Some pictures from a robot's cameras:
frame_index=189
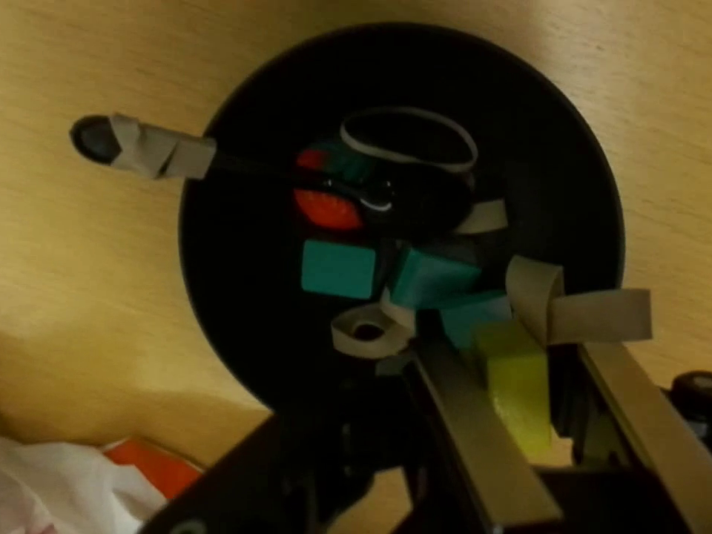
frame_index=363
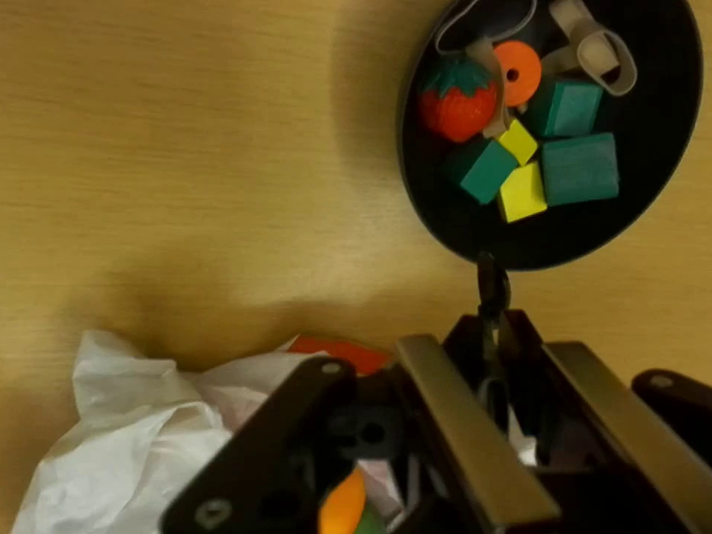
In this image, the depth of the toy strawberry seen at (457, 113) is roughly 11.4 inches.
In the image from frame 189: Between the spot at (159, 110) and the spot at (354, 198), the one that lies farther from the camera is the spot at (159, 110).
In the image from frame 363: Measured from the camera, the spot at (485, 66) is 11.3 inches away.
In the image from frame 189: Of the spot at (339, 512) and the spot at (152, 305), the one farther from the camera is the spot at (152, 305).
